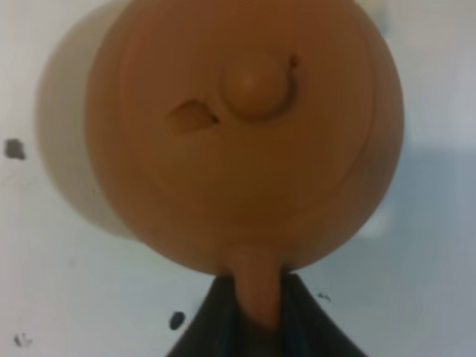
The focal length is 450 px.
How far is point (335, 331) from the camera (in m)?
0.088
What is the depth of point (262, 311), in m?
0.101
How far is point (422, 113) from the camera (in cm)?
22.2
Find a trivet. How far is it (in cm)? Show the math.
Position in the image: (63, 156)
Opposite edges: (80, 20), (86, 219)
Size in the image = √((86 - 80)² + (219 - 20)²) = 199 px
Actual size ≈ 8.6 cm
Distance from the camera = focal length · actual size / size in the image = 450 · 8.6 / 199 = 19.4 cm
